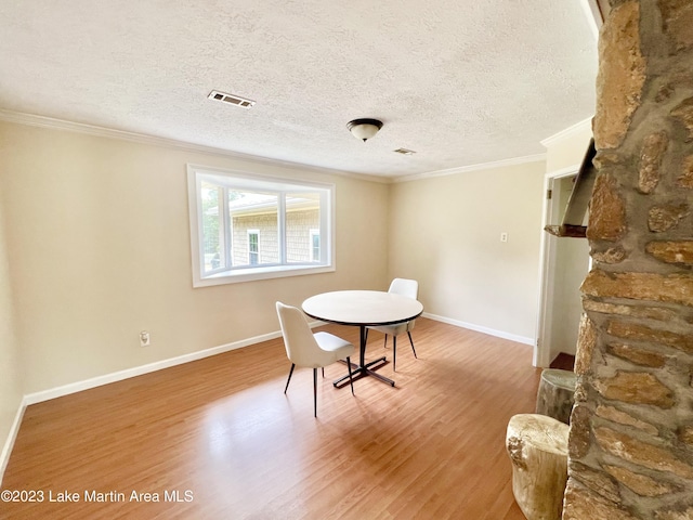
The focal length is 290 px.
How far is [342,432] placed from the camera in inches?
80.0

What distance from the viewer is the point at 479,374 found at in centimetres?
287

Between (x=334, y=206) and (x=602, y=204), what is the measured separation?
357 cm

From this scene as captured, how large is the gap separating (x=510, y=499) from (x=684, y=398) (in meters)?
1.18

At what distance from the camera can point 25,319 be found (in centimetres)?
226

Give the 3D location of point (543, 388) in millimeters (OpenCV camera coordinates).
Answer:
(1277, 834, 1888)

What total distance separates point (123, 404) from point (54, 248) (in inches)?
54.2

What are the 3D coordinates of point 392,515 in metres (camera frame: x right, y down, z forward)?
(0.23, 1.27, 1.44)

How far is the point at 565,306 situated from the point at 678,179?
307 cm

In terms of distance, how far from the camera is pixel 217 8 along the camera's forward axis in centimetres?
112

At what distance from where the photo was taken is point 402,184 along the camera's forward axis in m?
4.79

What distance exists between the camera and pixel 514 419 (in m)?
1.55

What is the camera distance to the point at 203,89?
1765 mm

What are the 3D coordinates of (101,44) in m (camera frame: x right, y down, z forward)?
(-1.13, -0.99, 1.34)

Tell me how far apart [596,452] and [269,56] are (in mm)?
2034

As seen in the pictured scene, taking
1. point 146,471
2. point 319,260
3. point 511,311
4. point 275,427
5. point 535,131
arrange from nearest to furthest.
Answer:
point 146,471 < point 275,427 < point 535,131 < point 511,311 < point 319,260

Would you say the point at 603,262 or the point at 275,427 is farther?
the point at 275,427

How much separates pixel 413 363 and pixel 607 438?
2301 millimetres

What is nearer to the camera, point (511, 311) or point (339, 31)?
point (339, 31)

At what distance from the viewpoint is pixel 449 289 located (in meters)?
4.34

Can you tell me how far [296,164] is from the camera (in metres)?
3.74

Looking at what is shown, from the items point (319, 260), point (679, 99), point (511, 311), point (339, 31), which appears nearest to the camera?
point (679, 99)
